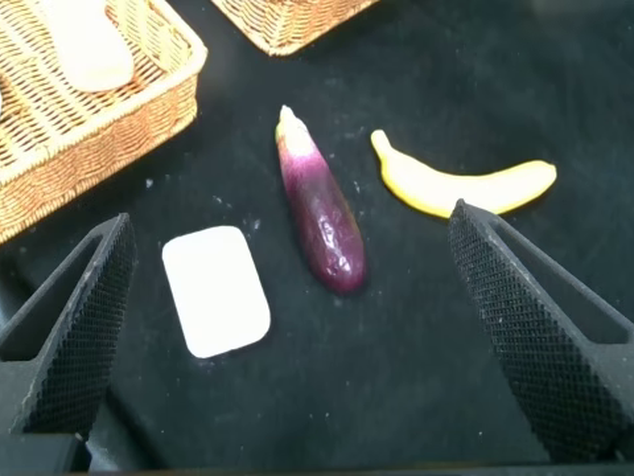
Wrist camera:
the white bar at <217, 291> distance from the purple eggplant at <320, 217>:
3.7 in
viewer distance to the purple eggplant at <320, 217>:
12.5 in
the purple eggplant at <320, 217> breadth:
1.7 in
